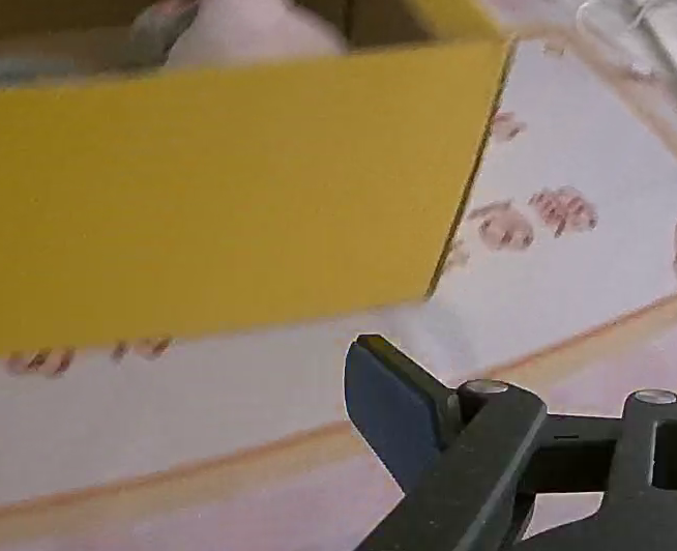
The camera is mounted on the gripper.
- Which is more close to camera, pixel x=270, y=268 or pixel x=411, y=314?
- Pixel x=270, y=268
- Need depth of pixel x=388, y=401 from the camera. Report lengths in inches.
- About 4.9 inches
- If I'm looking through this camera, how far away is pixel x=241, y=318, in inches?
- About 10.7 inches
